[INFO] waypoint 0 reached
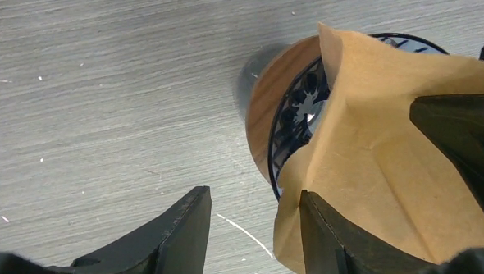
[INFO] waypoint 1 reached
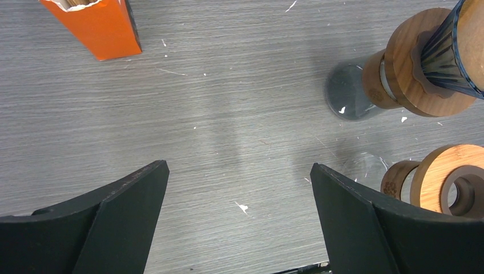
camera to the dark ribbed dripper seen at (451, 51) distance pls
17.1 cm

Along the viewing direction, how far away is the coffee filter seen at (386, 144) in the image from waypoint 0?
15.4 cm

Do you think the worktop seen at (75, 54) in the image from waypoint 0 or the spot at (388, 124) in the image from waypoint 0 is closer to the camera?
the spot at (388, 124) in the image from waypoint 0

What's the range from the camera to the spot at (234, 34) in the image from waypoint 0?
31.8 cm

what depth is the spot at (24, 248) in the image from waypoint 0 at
34.5 cm

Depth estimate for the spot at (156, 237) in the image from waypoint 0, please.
9.1 cm

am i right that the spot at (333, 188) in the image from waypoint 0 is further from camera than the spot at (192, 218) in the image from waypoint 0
yes

